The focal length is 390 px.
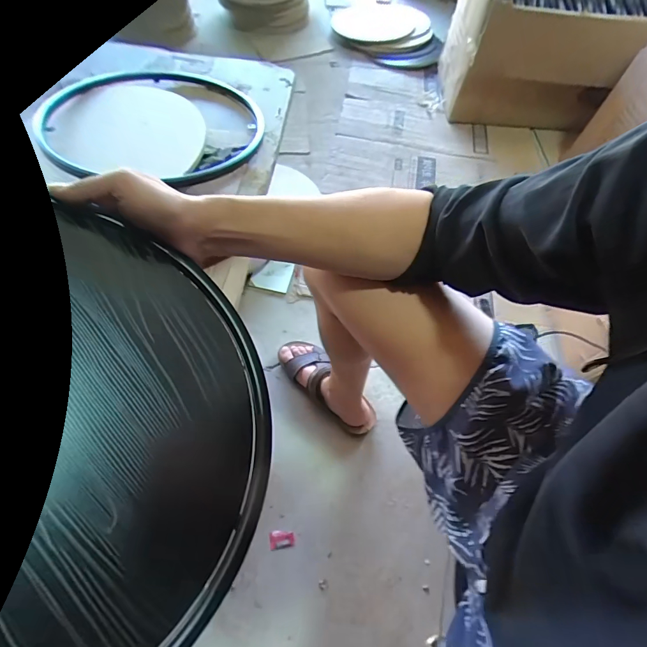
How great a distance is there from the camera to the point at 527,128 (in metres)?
1.572

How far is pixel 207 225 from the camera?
361 mm

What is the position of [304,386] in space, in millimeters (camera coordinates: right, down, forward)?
(-44, 146, 906)

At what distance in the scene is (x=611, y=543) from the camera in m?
0.231

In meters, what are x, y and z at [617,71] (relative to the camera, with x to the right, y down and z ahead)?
(1.046, -0.897, 1.384)

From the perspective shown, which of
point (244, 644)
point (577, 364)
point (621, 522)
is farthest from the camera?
point (577, 364)

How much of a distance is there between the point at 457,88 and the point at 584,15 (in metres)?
0.394

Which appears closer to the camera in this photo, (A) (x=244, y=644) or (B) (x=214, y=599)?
(B) (x=214, y=599)

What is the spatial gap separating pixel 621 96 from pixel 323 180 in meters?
0.947

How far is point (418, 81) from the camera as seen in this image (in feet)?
5.647

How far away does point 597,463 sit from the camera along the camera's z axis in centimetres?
23.3

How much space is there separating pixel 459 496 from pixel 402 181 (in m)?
1.193

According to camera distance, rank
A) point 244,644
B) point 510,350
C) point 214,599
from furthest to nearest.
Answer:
point 244,644
point 510,350
point 214,599

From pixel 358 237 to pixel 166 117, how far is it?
606 millimetres

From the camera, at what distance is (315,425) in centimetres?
87.3

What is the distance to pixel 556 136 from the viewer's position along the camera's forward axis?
1.562 m

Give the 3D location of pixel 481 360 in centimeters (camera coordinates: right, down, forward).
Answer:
(16.9, 3.9, 41.8)

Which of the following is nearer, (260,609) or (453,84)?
(260,609)

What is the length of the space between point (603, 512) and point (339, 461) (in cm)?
66.7

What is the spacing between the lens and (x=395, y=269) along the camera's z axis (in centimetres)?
39.2

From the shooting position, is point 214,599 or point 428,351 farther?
point 428,351

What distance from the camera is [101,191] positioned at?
32.2cm

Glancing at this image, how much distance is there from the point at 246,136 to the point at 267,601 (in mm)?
912
